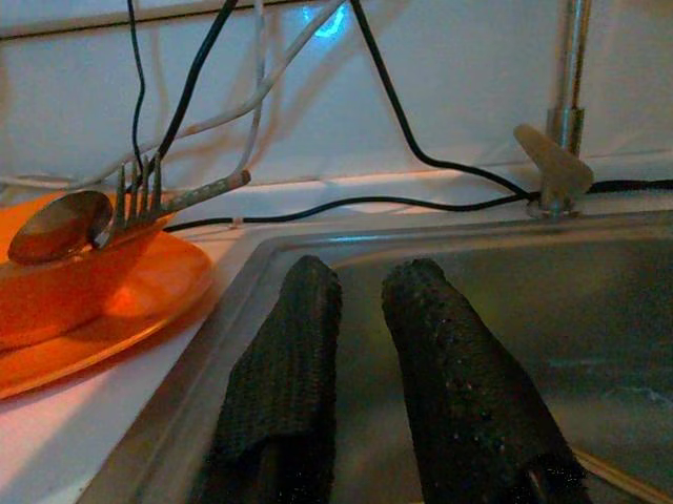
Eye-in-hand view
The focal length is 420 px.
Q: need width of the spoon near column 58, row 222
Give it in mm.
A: Around 26 millimeters, I'd say.
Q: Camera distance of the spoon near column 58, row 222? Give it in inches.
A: I'd estimate 7.8 inches.
